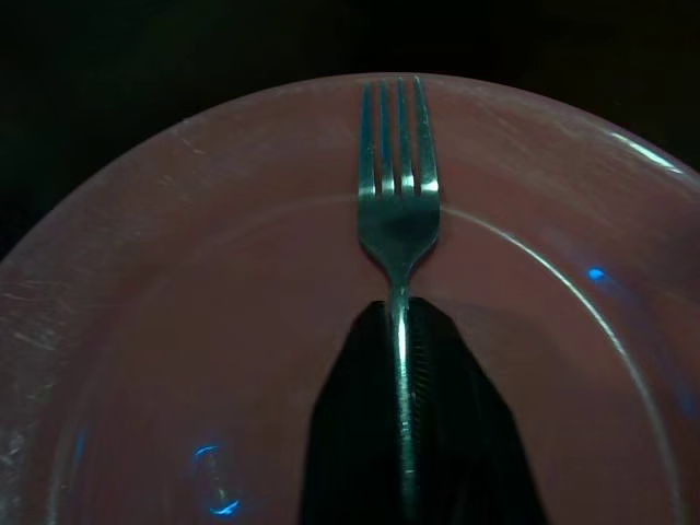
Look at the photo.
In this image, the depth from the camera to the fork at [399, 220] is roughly 4.4 inches.
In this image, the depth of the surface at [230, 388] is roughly 4.2 inches.
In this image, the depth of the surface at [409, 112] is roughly 5.0 inches.
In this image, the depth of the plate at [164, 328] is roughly 4.4 inches.
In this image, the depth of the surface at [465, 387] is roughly 3.0 inches.
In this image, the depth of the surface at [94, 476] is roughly 3.9 inches.
